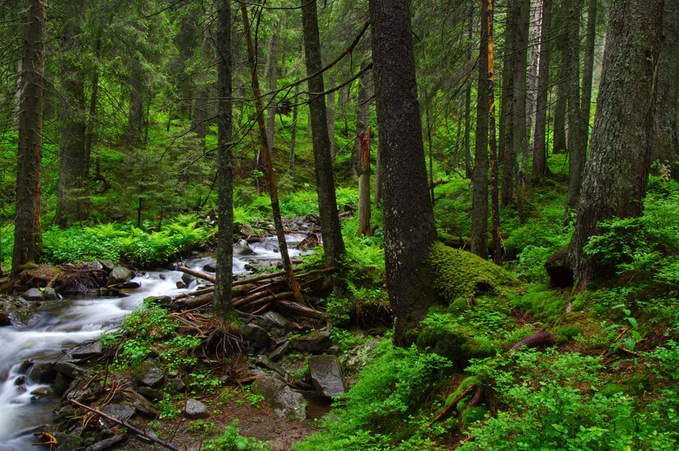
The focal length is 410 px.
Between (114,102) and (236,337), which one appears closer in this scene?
(236,337)

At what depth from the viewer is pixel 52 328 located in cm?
822

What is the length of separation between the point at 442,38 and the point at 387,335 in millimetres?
5261

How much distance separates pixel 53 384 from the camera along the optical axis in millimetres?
6723

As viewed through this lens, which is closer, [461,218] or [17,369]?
[17,369]

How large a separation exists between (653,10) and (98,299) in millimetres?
11128

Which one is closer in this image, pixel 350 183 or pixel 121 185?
pixel 121 185

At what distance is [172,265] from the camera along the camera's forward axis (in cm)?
1206

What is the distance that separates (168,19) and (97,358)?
12420 mm

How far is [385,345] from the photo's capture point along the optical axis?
16.5 ft

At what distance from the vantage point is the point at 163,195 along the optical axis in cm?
1447

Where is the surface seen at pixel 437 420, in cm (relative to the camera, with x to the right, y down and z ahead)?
(87, 173, 358)

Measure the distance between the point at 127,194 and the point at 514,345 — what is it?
555 inches

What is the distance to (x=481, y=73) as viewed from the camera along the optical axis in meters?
7.97

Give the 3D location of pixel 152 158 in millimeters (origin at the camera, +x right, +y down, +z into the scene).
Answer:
(-5924, -2116, 13297)

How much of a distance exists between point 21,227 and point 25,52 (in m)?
4.07

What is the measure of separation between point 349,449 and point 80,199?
1485cm

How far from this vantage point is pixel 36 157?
1019 centimetres

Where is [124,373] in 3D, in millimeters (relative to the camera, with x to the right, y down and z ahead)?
(-3383, 2331, 6574)

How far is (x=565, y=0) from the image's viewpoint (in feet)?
39.2

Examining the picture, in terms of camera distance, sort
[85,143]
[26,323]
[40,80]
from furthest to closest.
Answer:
[85,143] → [40,80] → [26,323]

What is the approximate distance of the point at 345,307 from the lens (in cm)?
842

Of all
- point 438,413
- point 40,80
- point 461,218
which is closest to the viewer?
point 438,413
